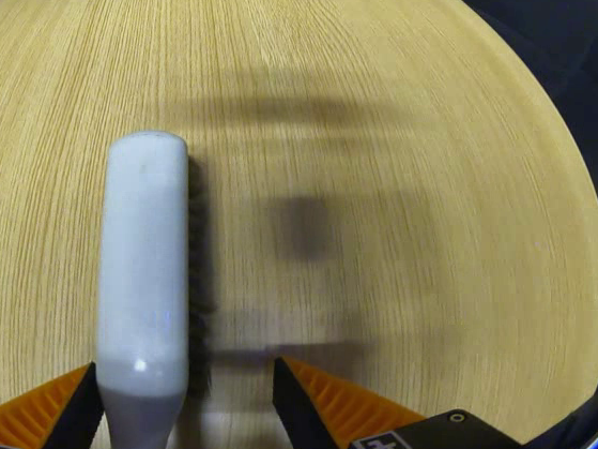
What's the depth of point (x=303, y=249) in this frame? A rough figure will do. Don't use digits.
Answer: one hundred seventy-seven millimetres
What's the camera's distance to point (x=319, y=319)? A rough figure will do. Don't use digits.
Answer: one hundred sixty-six millimetres
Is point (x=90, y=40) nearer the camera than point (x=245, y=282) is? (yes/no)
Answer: no
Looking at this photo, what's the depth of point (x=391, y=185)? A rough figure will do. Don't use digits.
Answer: two hundred one millimetres
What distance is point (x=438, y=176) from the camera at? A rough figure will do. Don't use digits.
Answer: two hundred eleven millimetres
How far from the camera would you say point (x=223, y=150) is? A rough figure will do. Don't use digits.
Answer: one hundred ninety millimetres
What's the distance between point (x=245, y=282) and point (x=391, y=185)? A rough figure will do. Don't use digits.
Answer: one hundred six millimetres
